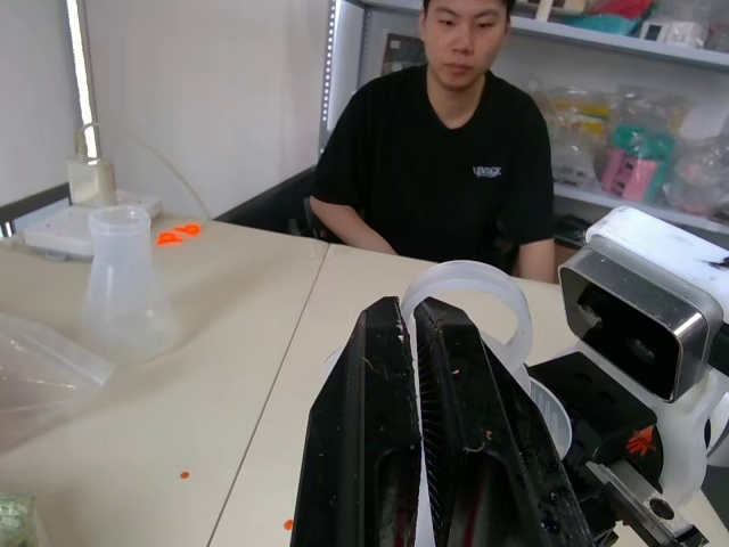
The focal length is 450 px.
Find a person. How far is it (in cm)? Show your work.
Pixel: (457, 172)
Opposite edges: (328, 141), (549, 141)
Apparent size = 549 - 328 = 221 px
Real size: about 47.2 cm
Depth = focal length * real size / apparent size = 450 * 47.2 / 221 = 96.1 cm
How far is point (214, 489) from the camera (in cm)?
31.1
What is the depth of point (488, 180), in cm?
95.0
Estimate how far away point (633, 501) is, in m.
0.128
